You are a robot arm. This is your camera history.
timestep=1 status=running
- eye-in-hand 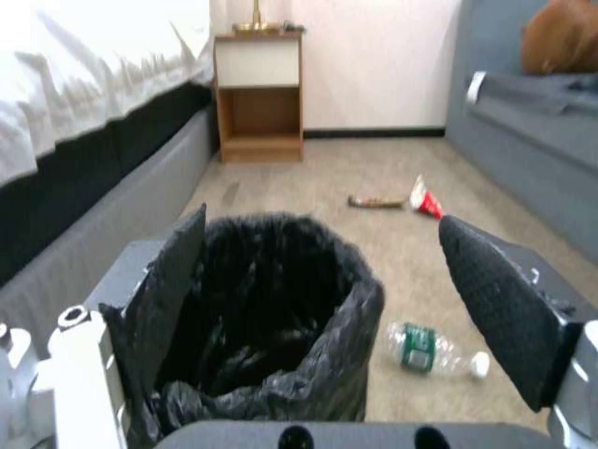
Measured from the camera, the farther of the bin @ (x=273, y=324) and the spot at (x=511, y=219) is the spot at (x=511, y=219).
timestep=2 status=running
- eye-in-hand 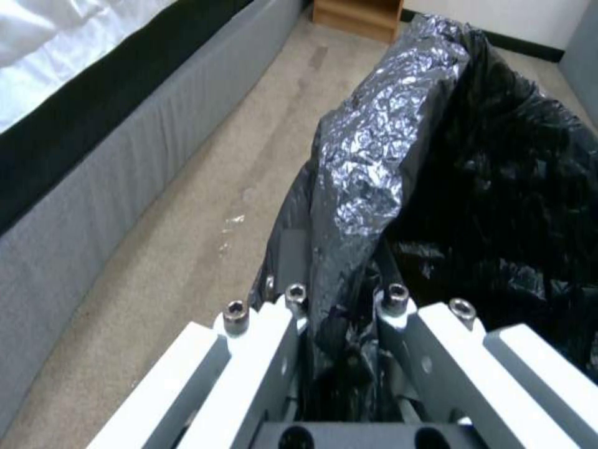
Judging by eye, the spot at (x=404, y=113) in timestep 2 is 0.1 m from the camera.
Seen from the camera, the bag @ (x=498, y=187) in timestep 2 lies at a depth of 0.2 m.
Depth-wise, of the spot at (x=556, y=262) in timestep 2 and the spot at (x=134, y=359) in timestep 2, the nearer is the spot at (x=556, y=262) in timestep 2.
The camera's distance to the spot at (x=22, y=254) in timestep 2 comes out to 0.4 m.
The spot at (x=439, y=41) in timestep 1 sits 1.6 m from the camera.
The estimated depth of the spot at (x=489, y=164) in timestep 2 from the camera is 0.2 m.
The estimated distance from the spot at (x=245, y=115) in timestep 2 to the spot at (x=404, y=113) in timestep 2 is 0.9 m.
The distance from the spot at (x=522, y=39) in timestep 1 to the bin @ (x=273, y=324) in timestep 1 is 1.4 m.
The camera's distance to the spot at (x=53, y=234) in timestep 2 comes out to 0.4 m.
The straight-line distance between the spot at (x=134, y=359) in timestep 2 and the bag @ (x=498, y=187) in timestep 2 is 0.5 m.
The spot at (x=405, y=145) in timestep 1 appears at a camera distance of 1.7 m.
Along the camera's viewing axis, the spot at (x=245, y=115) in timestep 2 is 0.9 m out.
